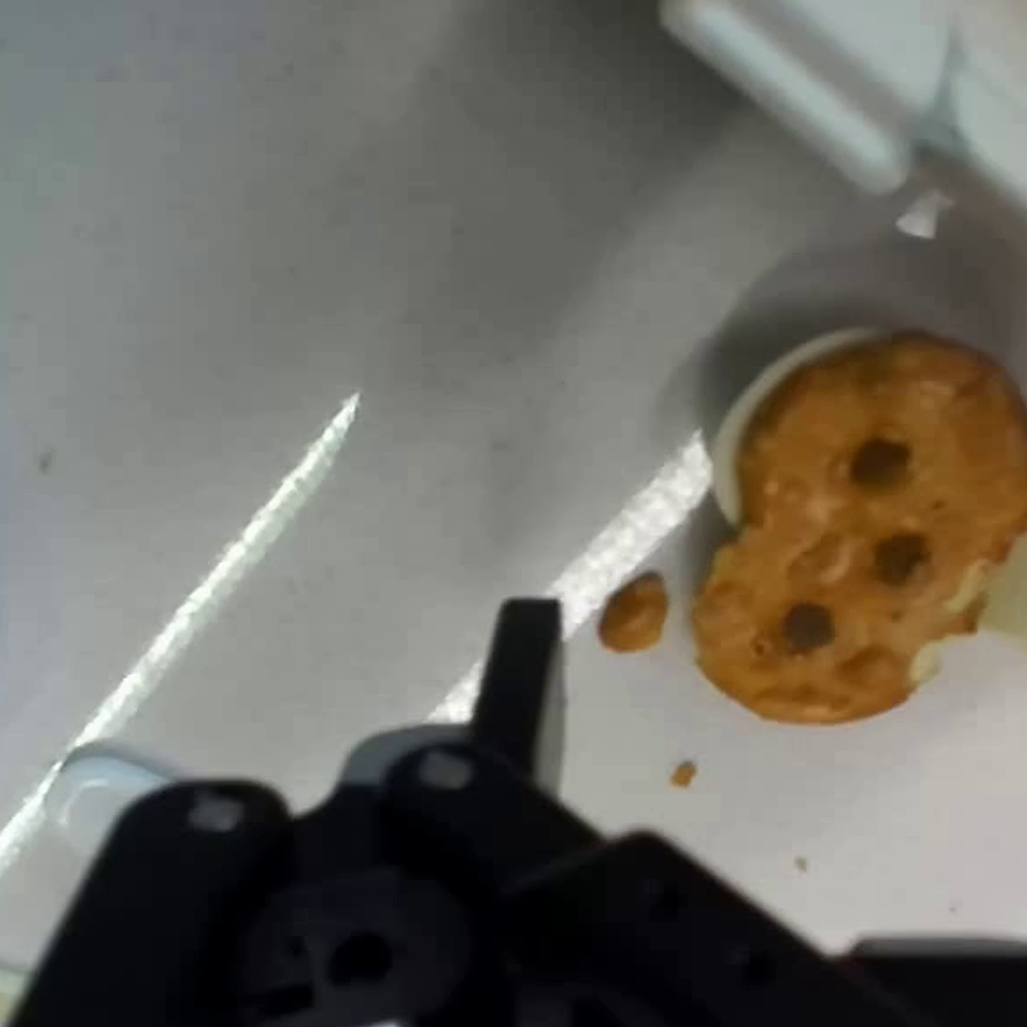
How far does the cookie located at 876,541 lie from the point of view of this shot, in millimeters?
172 mm
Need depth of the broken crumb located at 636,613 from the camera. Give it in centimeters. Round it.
19 cm
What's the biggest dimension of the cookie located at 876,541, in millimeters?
59 mm
